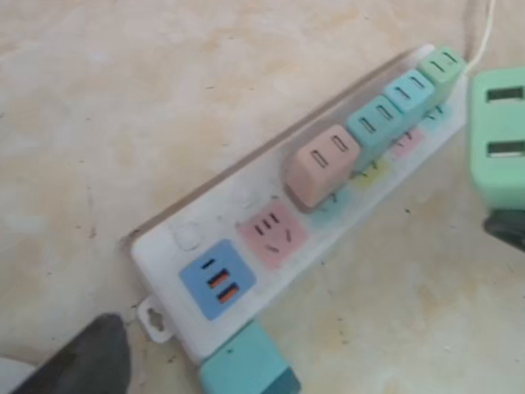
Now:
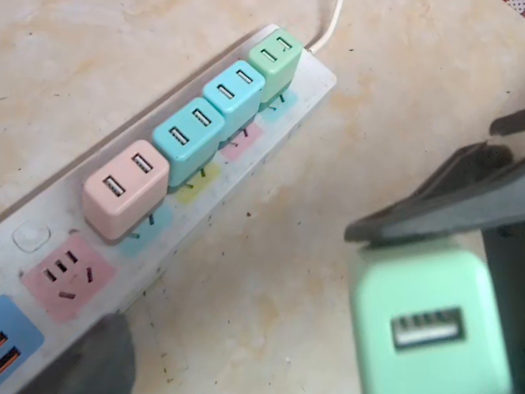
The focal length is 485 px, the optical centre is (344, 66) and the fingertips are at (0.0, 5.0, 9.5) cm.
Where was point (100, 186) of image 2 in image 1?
[309, 157]
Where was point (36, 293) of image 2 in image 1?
[249, 243]
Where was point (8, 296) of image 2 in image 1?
[229, 240]
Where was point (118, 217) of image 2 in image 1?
[319, 187]
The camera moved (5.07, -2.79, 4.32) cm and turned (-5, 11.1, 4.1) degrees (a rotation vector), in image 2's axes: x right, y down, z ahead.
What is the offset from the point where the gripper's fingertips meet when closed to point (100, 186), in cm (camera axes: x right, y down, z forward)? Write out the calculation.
Match in image 1: (309, 157)
Lens distortion: small
With the camera's turn undone = (309, 157) rotated by (5, -11.1, -4.1) degrees = (218, 122)
Shift in x = 218 - 100 = 118 px
Pixels from centre = 218 - 344 = -126 px
Depth = (focal length × move right - pixels from centre × move ahead) / shift = (485 × 5.07 - (-126) × 4.32) / 118 = (2458.95 - (-544.32)) / 118 = 3003.27 / 118 = 25.5 cm
Right of the camera ≈ -12.9 cm
Down from the camera ≈ 5.9 cm
Offset = (right, down, depth) - fingertips = (-12.9, 5.9, 25.5) - (0.0, 5.0, 9.5) = (-12.9, 0.9, 16.0) cm
Would closing now pinch that exact spot? no
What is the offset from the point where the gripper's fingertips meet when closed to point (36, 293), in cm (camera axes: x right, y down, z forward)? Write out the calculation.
Match in image 1: (249, 243)
Lens distortion: small
With the camera's turn undone = (249, 243) rotated by (5, -11.1, -4.1) degrees = (163, 215)
Shift in x = 163 - 36 = 127 px
Pixels from centre = 163 - 344 = -181 px
Depth = (focal length × move right - pixels from centre × move ahead) / shift = (485 × 5.07 - (-181) × 4.32) / 127 = (2458.95 - (-781.92)) / 127 = 3240.87 / 127 = 25.5 cm
Right of the camera ≈ -16.3 cm
Down from the camera ≈ 11.2 cm
Offset = (right, down, depth) - fingertips = (-16.3, 11.2, 25.5) - (0.0, 5.0, 9.5) = (-16.3, 6.2, 16.0) cm
Would closing now pinch that exact spot? no
